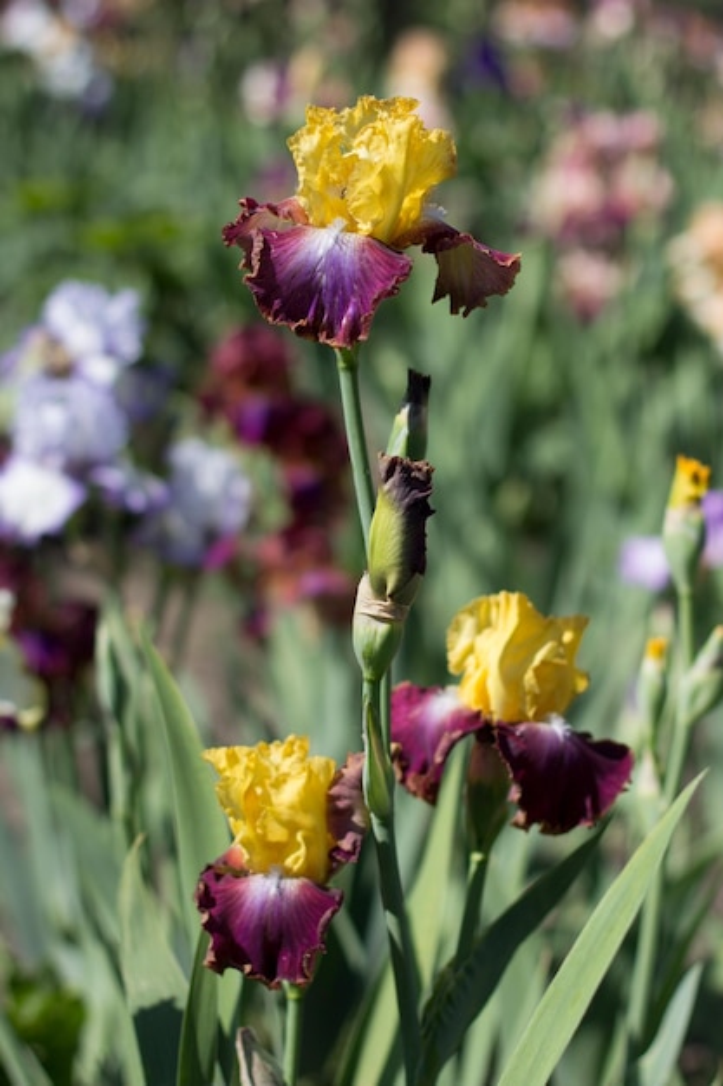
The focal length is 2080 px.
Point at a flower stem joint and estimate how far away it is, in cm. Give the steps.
Pixel: (392, 562)
Endpoints: (371, 680), (411, 460)
Apparent span = √((411 - 371)² + (680 - 460)²) = 224 px
Actual span ≈ 9.4 cm
Depth = focal length × actual span / apparent span = 2080 × 9.4 / 224 = 87.3 cm
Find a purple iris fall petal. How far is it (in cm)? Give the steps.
Pixel: (325, 281)
Endpoints: (248, 276), (399, 285)
Apparent span = √((399 - 248)² + (285 - 276)²) = 151 px
Actual span ≈ 6.3 cm
Depth = focal length × actual span / apparent span = 2080 × 6.3 / 151 = 86.8 cm
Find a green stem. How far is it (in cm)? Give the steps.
Pixel: (382, 753)
Endpoints: (345, 353), (413, 1081)
Apparent span = √((413 - 345)² + (1081 - 353)²) = 731 px
Actual span ≈ 31.8 cm
Depth = focal length × actual span / apparent span = 2080 × 31.8 / 731 = 90.5 cm
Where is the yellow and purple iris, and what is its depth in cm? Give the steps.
Pixel: (359, 224)
Endpoints: (252, 290), (453, 169)
Apparent span = √((453 - 252)² + (290 - 169)²) = 235 px
Actual span ≈ 10.0 cm
Depth = focal length × actual span / apparent span = 2080 × 10.0 / 235 = 88.5 cm
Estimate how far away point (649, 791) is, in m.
1.094
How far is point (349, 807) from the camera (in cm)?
93.6
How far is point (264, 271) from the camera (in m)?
0.867
